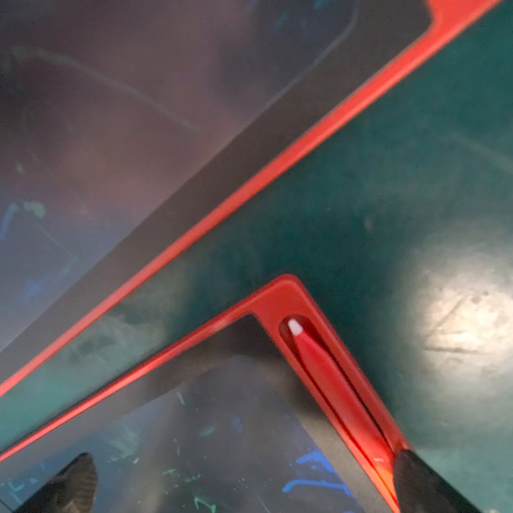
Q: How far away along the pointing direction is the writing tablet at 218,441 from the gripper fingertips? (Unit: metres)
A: Estimated 0.012 metres.
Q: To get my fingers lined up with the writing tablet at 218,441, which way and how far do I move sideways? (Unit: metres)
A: Best guess: 0.009 metres left.
